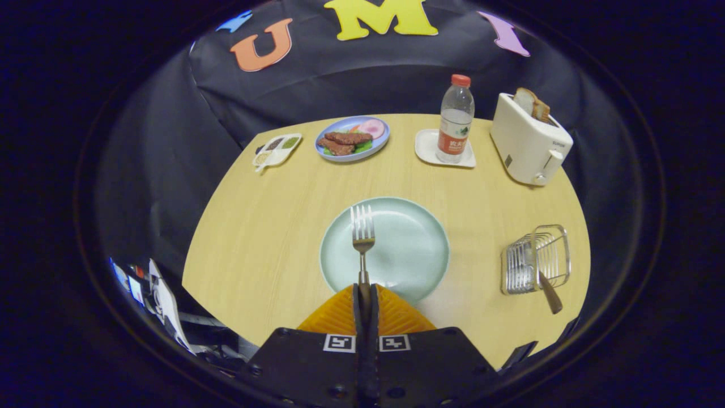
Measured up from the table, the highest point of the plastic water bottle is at 0.22 m.
